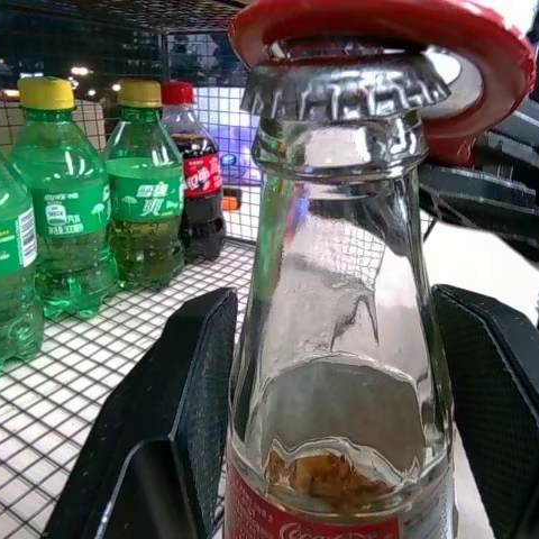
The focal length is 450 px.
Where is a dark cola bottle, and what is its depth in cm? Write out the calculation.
Position in the image: (201, 225)
Edge pixels: (182, 82), (209, 260)
Size in the image = √((209 − 182)² + (260 − 82)²) = 180 px
Real size ≈ 16.1 cm
Depth = focal length × real size / size in the image = 450 × 16.1 / 180 = 40.3 cm
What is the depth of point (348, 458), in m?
0.08
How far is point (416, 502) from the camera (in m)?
0.08
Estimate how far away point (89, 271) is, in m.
0.32
